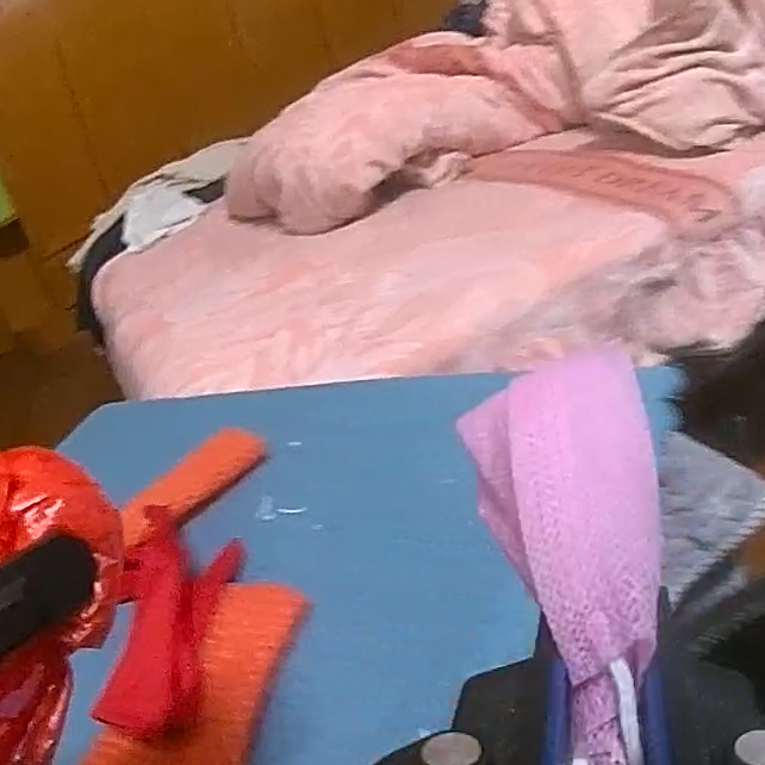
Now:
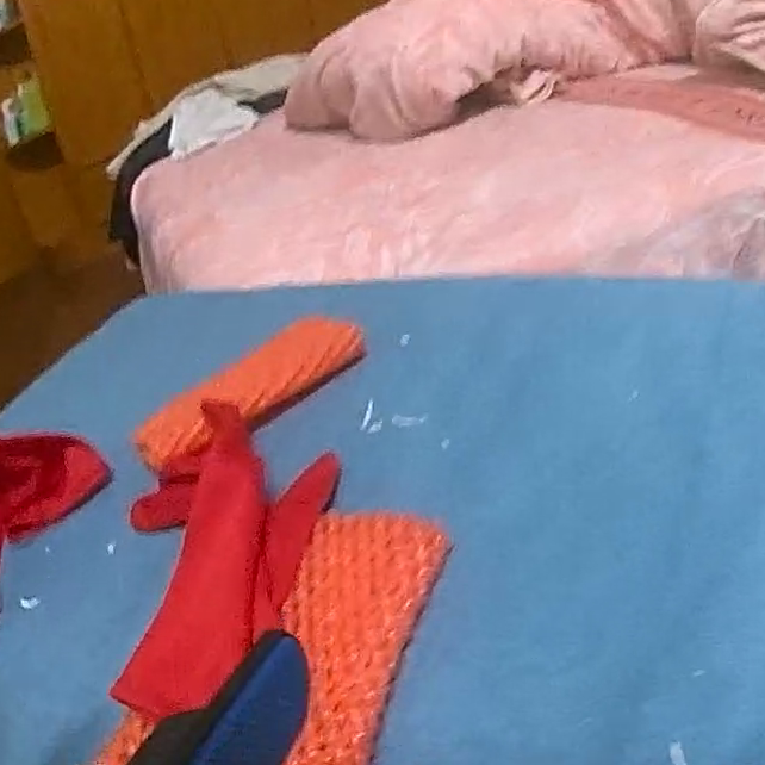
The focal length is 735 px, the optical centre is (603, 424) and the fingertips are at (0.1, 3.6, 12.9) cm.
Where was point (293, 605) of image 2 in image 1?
[203, 651]
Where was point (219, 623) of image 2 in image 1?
[158, 665]
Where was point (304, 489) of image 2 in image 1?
[216, 568]
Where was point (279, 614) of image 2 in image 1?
[194, 657]
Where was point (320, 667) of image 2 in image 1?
[217, 693]
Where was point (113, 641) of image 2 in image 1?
[92, 679]
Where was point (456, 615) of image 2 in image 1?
[313, 655]
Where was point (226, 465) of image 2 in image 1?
[160, 554]
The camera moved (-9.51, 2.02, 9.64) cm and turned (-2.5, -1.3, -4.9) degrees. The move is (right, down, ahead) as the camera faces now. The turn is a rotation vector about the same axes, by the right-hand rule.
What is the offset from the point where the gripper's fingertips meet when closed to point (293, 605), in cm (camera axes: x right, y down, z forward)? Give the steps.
Same point in image 1: (203, 651)
Lens distortion: too large to triangulate
Depth by eye ≈ 23.1 cm
Right of the camera ≈ -10.6 cm
Down from the camera ≈ 6.2 cm
Offset = (right, down, depth) - fingertips = (-10.6, 6.2, 23.1) - (0.1, 3.6, 12.9) = (-10.7, 2.6, 10.2) cm
Is that point where the fingertips would close? no
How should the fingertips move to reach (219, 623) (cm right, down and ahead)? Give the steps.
Same point in image 1: (158, 665)
Lens distortion: too large to triangulate
Depth by eye ≈ 21.0 cm
Right of the camera ≈ -12.5 cm
Down from the camera ≈ 6.5 cm
Offset = (right, down, depth) - fingertips = (-12.5, 6.5, 21.0) - (0.1, 3.6, 12.9) = (-12.6, 2.9, 8.1) cm
Is that point where the fingertips would close? no
